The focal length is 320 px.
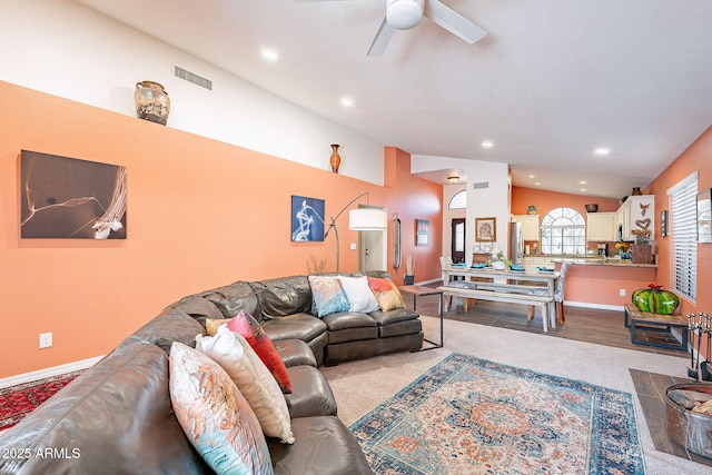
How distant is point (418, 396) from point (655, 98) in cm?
327

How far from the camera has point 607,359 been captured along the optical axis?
11.5ft

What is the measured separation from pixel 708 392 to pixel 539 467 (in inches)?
55.3

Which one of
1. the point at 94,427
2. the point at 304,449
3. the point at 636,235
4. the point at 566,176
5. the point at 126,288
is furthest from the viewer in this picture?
the point at 566,176

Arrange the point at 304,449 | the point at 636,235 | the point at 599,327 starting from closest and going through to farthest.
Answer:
the point at 304,449 → the point at 599,327 → the point at 636,235

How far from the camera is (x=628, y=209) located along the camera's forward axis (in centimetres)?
611

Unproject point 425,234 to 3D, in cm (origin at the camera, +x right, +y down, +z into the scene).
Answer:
(201, -10, 921)

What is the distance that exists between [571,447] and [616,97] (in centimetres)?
292

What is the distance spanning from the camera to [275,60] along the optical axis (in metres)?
3.83

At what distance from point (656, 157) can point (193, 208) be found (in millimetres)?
6162

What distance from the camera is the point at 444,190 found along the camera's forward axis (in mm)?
10461

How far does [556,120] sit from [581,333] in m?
2.93

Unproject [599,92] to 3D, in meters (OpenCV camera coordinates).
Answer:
(2.21, -1.31, 2.89)

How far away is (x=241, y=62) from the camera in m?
4.04

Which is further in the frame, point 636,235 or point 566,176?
point 566,176

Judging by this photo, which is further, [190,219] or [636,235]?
[636,235]

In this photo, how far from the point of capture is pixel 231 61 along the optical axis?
13.3ft

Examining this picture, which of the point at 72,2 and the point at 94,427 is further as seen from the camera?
the point at 72,2

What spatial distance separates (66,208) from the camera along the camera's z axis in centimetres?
296

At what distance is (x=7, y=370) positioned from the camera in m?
2.70

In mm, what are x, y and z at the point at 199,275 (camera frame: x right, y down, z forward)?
(-1963, 475, 4000)

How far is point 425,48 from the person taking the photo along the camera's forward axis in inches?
115

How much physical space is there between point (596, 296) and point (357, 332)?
5.26 metres
